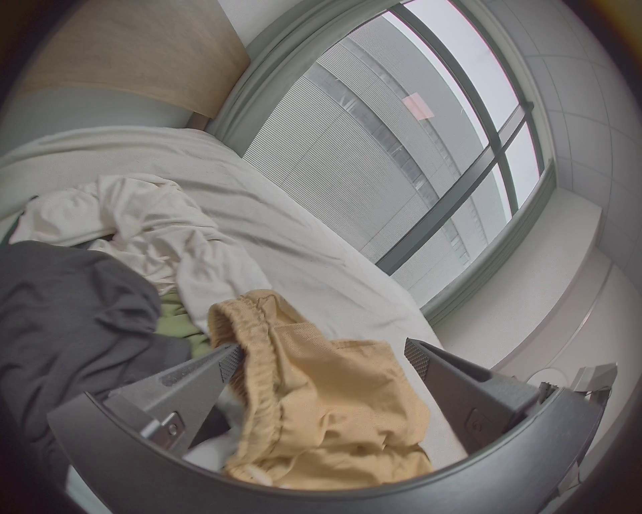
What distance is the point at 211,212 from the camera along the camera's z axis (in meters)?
0.313

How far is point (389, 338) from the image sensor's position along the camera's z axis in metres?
0.485

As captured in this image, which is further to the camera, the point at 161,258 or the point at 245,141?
the point at 245,141

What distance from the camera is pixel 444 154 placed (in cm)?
103.3

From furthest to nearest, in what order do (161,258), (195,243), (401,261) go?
(401,261) → (195,243) → (161,258)

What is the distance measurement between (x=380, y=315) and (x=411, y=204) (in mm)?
1031

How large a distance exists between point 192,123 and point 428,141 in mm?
1510

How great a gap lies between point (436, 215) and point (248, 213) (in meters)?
1.389

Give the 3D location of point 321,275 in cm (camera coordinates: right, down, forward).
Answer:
(0.3, 4.9, 47.2)

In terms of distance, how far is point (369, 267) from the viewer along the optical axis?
104.1 centimetres

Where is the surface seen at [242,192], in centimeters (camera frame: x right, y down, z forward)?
(-24.1, -20.1, 49.2)

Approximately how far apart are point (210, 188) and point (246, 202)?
0.113m

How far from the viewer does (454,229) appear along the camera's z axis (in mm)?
1262

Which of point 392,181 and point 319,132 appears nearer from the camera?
point 319,132

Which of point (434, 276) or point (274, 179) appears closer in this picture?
point (274, 179)

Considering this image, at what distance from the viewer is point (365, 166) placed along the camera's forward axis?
103.8cm

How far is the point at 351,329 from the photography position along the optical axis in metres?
0.376

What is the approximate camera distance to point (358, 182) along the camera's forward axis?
1090 millimetres

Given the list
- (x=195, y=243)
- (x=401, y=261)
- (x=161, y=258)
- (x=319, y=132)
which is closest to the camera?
(x=161, y=258)

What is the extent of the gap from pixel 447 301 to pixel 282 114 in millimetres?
2096

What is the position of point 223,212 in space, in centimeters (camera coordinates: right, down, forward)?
(-21.5, -10.0, 34.6)

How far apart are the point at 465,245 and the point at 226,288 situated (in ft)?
6.298

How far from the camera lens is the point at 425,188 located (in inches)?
45.89
